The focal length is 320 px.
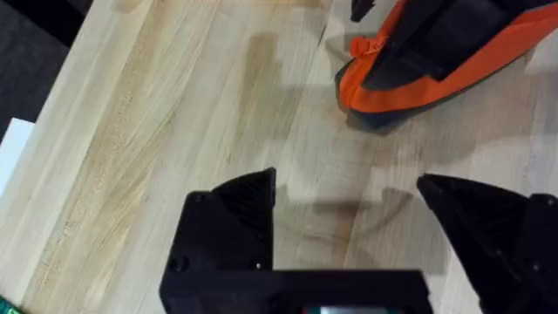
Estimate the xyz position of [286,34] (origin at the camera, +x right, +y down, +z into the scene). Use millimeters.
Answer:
(12, -149, 375)

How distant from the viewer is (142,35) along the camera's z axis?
40.8 centimetres

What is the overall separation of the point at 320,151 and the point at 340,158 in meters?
0.02

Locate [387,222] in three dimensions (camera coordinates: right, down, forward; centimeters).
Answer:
(10.8, 6.1, 30.9)

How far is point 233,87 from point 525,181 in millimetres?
311

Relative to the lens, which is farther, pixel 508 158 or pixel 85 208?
pixel 85 208

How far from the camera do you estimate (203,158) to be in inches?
13.96

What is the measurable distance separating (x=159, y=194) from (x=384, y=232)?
241 mm

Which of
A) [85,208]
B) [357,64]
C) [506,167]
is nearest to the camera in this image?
[357,64]

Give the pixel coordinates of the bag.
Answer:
(362, 87)

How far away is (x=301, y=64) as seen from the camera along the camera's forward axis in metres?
0.36

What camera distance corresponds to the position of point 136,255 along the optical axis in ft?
1.12

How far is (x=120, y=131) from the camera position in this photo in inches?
14.95

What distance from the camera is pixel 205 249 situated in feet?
0.43

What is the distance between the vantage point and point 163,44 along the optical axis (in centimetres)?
39.9

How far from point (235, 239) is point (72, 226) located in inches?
12.28

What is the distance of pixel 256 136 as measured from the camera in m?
0.35

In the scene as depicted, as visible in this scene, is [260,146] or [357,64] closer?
[357,64]
